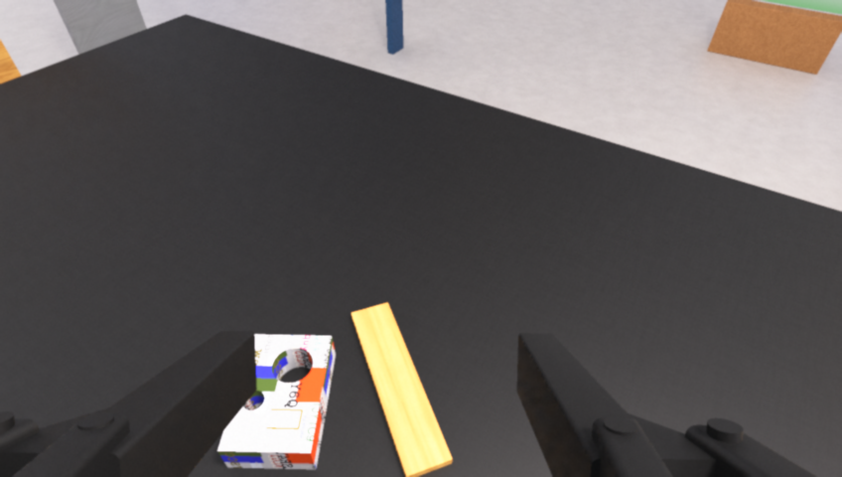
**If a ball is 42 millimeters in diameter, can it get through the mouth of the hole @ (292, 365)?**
Nope.

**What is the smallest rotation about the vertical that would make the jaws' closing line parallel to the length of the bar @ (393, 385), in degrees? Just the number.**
69

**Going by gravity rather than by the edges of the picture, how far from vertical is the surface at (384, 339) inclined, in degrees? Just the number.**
90

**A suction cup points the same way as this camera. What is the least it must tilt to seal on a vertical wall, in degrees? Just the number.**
44

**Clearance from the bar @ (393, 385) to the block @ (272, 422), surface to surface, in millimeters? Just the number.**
21

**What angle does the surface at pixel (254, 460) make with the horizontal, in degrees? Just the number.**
90

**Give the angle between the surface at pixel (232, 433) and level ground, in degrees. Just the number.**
0

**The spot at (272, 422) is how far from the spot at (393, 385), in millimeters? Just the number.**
86

